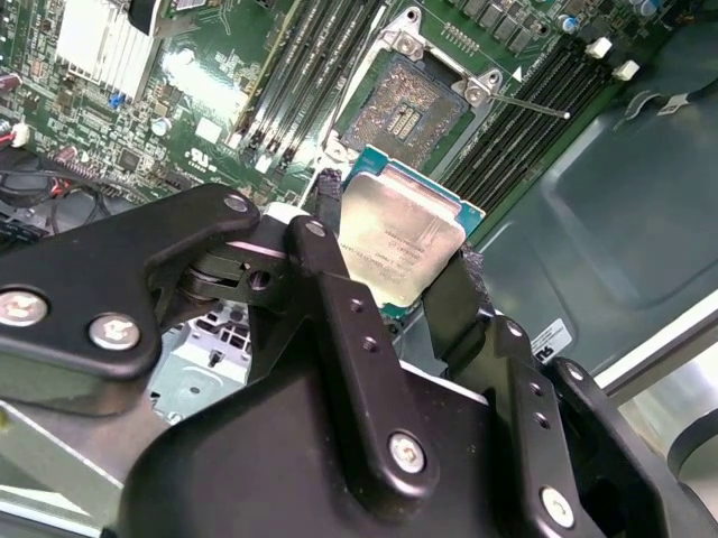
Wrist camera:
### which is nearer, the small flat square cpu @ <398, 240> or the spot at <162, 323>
spot at <162, 323>

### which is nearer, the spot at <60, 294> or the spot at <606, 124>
spot at <60, 294>

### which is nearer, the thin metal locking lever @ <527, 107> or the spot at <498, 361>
spot at <498, 361>

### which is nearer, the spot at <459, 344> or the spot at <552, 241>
spot at <459, 344>

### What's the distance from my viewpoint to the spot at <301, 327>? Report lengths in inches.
3.5

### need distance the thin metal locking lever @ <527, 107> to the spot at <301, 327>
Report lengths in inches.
8.6

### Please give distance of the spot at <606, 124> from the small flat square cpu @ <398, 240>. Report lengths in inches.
7.1

